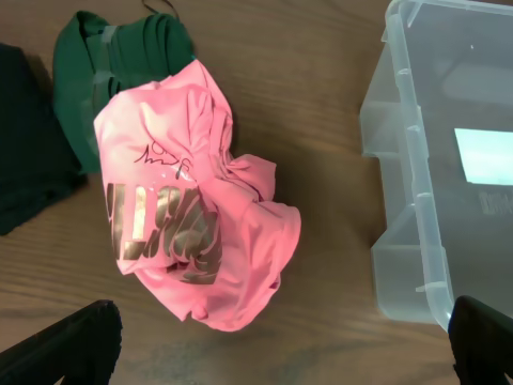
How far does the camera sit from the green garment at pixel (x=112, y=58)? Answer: 0.346 m.
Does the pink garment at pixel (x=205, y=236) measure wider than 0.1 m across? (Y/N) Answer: Y.
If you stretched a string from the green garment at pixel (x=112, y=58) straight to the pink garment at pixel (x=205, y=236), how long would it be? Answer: 0.219 m.
